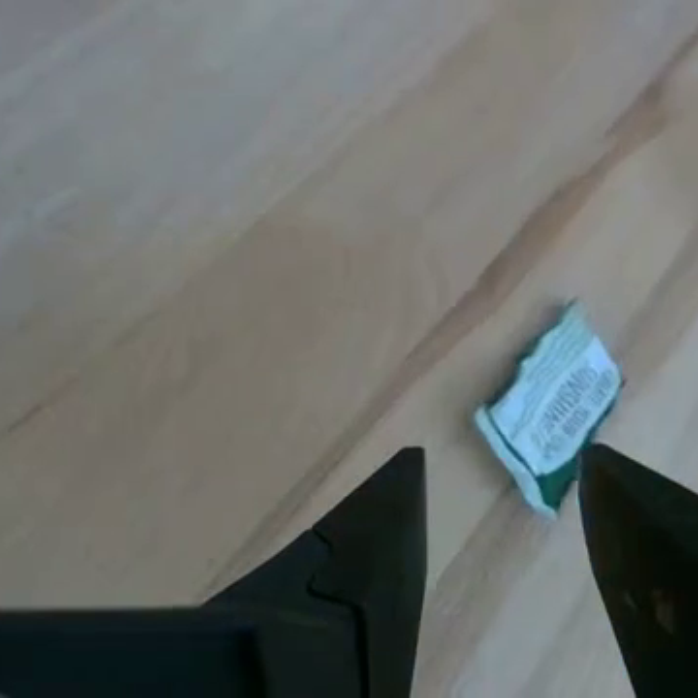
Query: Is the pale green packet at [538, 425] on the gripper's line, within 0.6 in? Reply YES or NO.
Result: NO.
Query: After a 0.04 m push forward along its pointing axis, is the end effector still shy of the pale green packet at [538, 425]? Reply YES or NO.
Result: YES.
